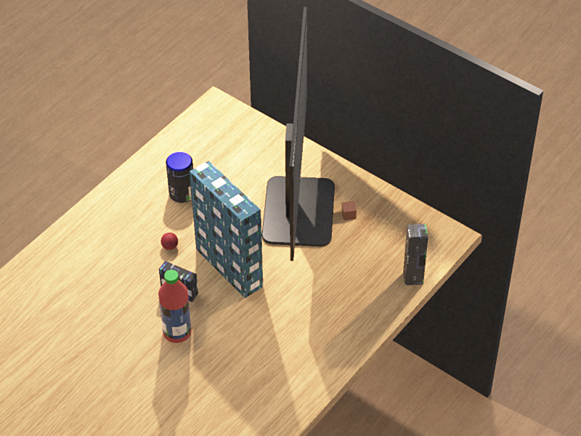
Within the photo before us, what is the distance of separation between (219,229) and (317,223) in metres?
0.319

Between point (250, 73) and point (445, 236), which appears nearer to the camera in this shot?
point (445, 236)

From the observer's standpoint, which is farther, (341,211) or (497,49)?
(497,49)

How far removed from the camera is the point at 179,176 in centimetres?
356.1

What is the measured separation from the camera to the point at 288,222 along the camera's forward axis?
3582 millimetres

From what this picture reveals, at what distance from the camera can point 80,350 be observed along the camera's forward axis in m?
3.346

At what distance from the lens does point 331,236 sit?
3.554 metres

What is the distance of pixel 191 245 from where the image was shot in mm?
3549

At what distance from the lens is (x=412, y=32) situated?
3.527 meters

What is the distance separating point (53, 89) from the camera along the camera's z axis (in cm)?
518.1

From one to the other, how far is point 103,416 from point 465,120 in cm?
114.4

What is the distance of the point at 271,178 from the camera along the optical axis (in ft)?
12.067

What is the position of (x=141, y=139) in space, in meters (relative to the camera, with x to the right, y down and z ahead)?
(-0.511, -0.270, 5.019)

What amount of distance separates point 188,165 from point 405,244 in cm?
56.9

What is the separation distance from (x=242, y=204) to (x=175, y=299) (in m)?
0.259

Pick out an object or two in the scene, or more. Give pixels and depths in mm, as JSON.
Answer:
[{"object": "box", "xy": [227, 229], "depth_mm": 3318}]

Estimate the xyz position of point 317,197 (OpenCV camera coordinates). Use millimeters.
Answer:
(66, -51, 3636)
